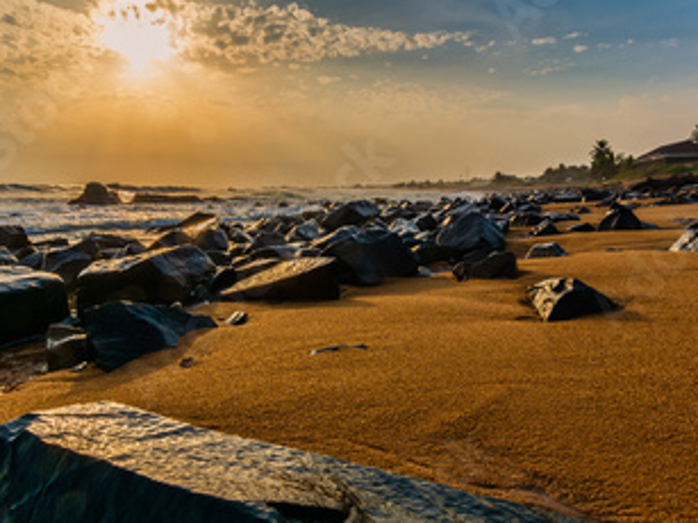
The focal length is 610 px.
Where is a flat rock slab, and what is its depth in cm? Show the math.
Pixel: (289, 283)
Endpoints: (221, 294), (337, 276)
Span in the image = √((337 - 221)² + (294 - 276)²) = 117 px
Physical span ≈ 77.9 cm
Distance = focal length · physical span / span in the image = 610 · 77.9 / 117 = 406.1 cm
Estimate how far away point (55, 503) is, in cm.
142.7
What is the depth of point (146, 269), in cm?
454.6
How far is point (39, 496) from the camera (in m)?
1.449
